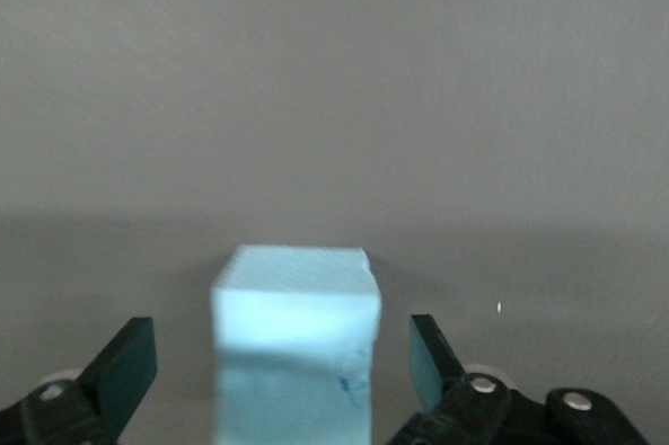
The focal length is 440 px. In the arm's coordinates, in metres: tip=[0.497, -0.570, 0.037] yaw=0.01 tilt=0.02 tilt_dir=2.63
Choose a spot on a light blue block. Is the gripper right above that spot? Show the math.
Light blue block: at (297, 310)
Where the gripper would land: (284, 344)
Gap right in the image ≈ 0.006 m
Gap up in the image ≈ 0.019 m
Image right, in the arm's axes = (cos(yaw), sin(yaw)) = (cos(0.01), sin(0.01)) = (1.000, 0.010)
Image up, in the arm's axes = (-sin(yaw), cos(yaw)) = (-0.010, 1.000)
Move = gap right × image right + gap up × image up = 0.006 × (1.000, 0.010) + 0.019 × (-0.010, 1.000) = (0.006, 0.019) m
Goal = tip + move = (0.497, -0.570) + (0.006, 0.019) = (0.503, -0.551) m
Length of the move = √(0.006² + 0.019²) = 0.01992 m
Lined up (within 0.02 m)? 0.01992 < 0.02, so yes
